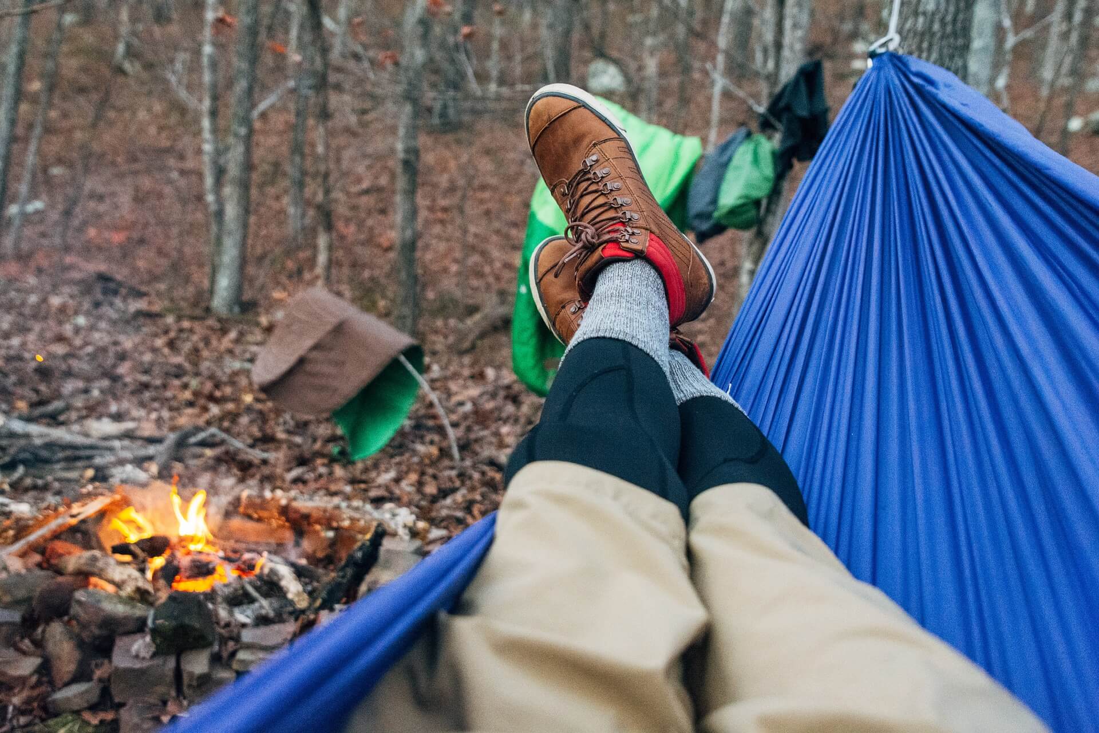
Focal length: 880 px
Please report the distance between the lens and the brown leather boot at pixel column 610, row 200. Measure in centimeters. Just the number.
92.0
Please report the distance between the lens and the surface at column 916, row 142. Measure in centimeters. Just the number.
81.7
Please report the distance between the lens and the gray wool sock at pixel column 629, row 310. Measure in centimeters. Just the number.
76.3
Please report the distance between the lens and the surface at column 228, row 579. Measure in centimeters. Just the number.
108.5
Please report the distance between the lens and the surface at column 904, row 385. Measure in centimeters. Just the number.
73.7
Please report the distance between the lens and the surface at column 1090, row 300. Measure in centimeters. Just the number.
65.5
